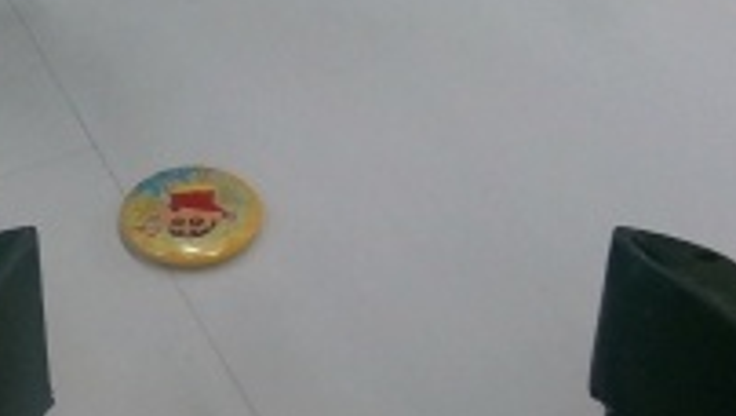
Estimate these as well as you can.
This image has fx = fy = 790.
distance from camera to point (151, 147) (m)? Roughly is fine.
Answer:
0.27 metres
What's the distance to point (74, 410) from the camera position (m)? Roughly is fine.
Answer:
0.20 metres
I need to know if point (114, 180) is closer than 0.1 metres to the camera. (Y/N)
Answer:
N
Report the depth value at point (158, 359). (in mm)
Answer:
209 millimetres
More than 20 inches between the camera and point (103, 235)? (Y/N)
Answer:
N
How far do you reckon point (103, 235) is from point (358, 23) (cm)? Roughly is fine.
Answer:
15 centimetres
